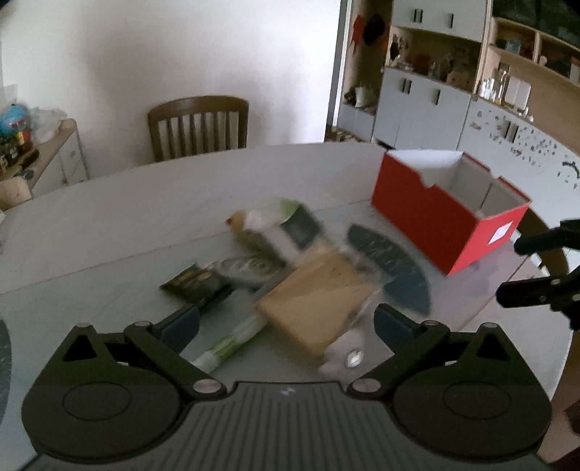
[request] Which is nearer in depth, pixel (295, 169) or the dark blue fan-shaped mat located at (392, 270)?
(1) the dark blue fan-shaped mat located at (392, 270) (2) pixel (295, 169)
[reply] 1
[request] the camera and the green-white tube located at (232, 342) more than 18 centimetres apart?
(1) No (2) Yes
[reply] 2
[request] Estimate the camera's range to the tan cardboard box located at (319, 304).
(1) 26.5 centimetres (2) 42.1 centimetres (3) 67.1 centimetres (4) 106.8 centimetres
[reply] 1
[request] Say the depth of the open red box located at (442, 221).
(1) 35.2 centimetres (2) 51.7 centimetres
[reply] 1
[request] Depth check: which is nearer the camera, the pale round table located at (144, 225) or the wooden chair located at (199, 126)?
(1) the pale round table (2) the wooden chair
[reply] 1
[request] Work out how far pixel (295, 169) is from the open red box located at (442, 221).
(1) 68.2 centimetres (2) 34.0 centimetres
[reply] 2
